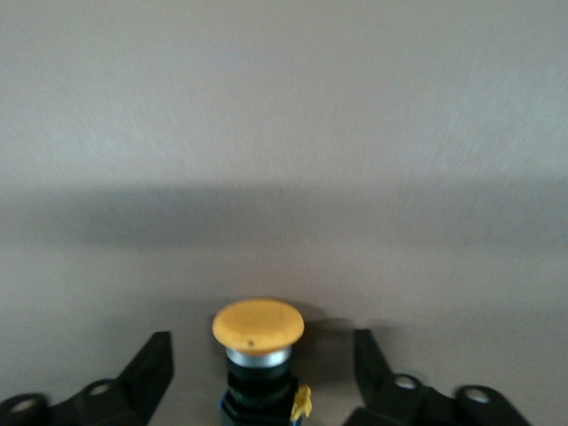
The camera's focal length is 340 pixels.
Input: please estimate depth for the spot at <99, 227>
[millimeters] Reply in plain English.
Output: The spot at <99, 227> has a depth from the camera of 164 millimeters.
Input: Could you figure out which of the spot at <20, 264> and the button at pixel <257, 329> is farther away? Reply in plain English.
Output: Between the spot at <20, 264> and the button at pixel <257, 329>, the greater distance from the camera belongs to the spot at <20, 264>.
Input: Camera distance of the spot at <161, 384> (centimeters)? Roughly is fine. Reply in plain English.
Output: Relative to the camera, the spot at <161, 384> sits at a depth of 14 centimeters.
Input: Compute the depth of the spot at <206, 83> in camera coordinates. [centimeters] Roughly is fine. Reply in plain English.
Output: From the lens, the spot at <206, 83> is about 15 centimeters away.
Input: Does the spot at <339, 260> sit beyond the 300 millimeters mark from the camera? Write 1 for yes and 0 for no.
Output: 0
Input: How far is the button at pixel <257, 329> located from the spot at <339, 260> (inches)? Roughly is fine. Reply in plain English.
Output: The button at pixel <257, 329> and the spot at <339, 260> sit about 2 inches from each other.
